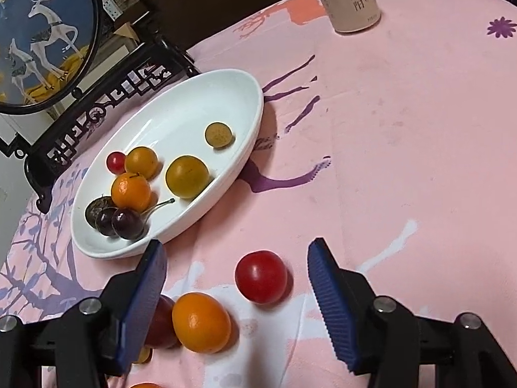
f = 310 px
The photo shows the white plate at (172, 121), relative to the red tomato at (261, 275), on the left.
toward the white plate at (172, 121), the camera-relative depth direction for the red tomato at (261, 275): farther
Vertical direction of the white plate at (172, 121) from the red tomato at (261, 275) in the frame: up
